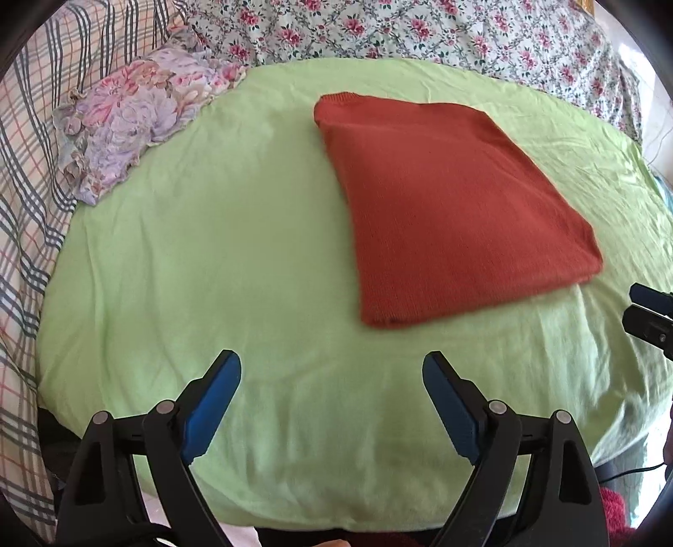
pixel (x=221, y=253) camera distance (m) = 0.210
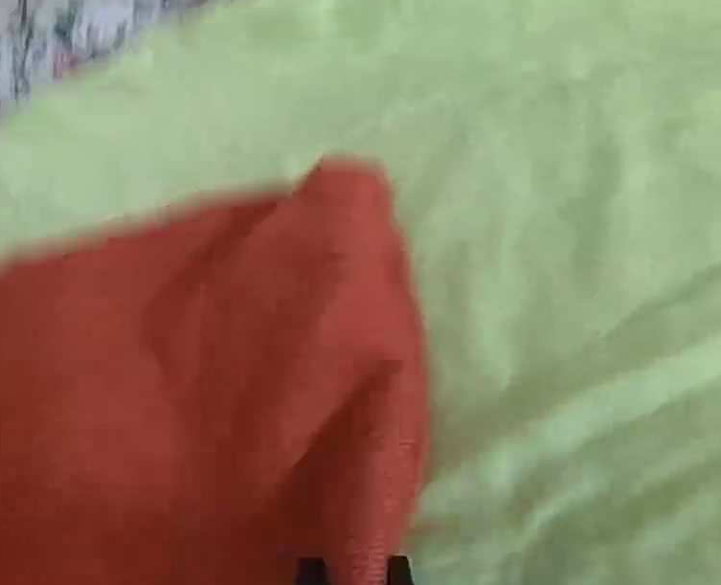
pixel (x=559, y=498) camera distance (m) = 0.115
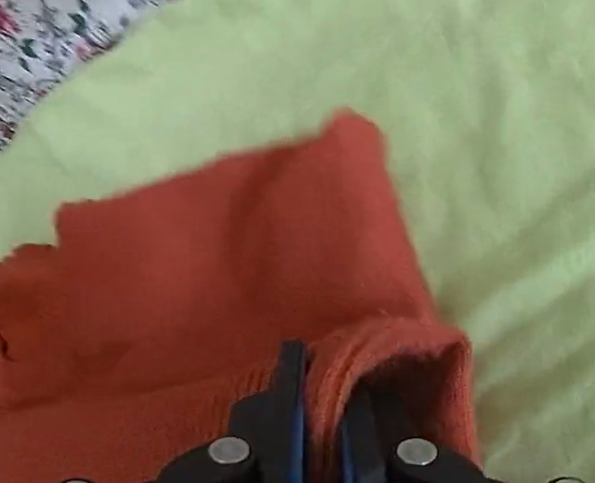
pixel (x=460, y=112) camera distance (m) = 0.143
